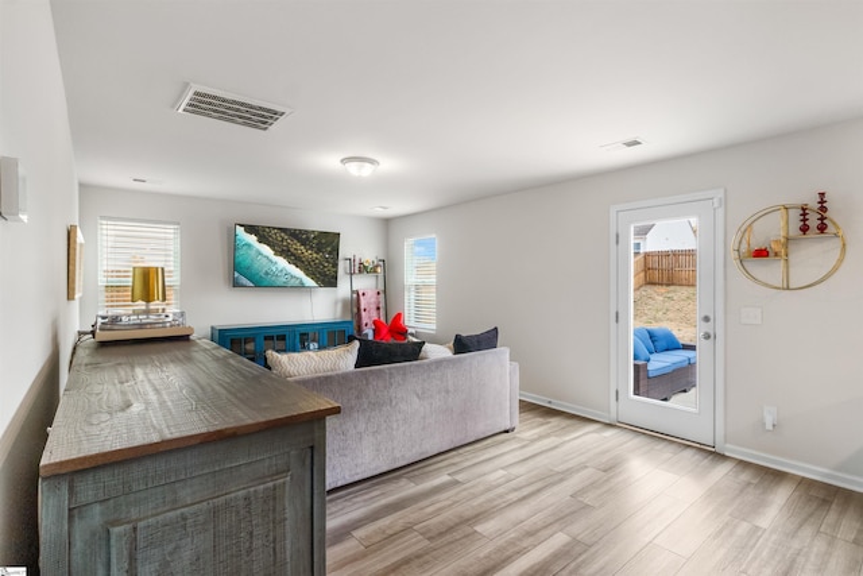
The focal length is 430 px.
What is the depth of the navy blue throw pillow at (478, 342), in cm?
364.2
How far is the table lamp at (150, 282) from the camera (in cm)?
278.5
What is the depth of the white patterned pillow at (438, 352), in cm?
342.4
